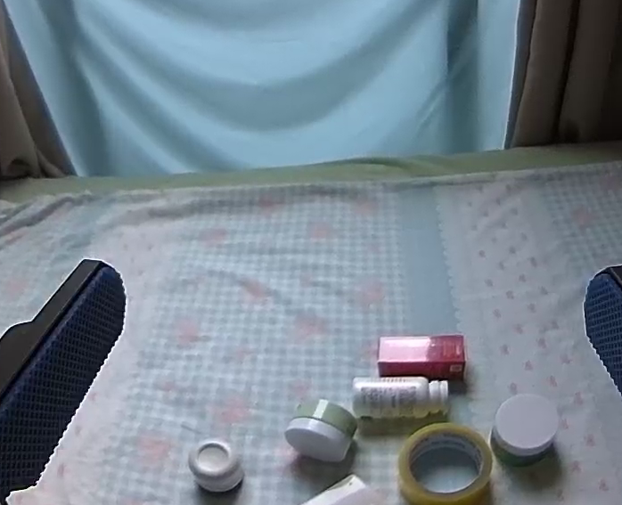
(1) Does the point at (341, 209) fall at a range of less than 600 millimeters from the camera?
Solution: No
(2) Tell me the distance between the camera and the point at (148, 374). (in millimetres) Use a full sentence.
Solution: The photo places the point at (148, 374) at a depth of 707 millimeters.
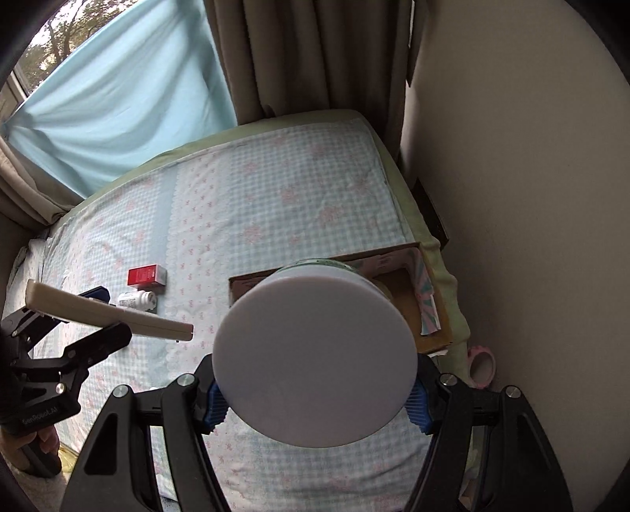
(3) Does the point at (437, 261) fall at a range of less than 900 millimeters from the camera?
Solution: Yes
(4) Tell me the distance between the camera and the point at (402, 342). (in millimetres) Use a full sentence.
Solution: The photo places the point at (402, 342) at a depth of 68 millimeters.
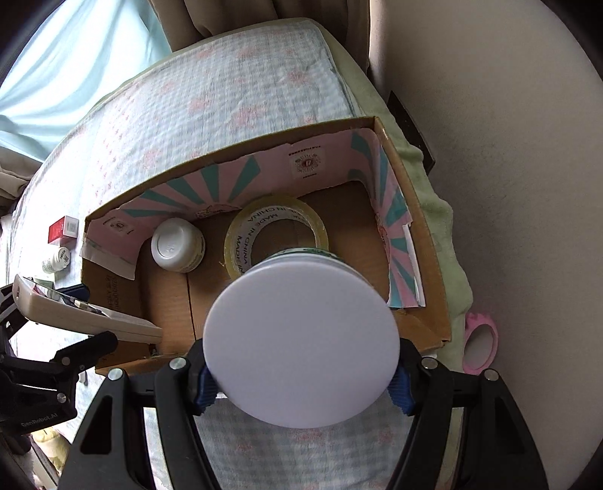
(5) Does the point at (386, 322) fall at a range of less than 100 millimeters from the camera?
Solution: Yes
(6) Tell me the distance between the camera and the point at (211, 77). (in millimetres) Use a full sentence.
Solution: The photo places the point at (211, 77) at a depth of 303 millimeters.
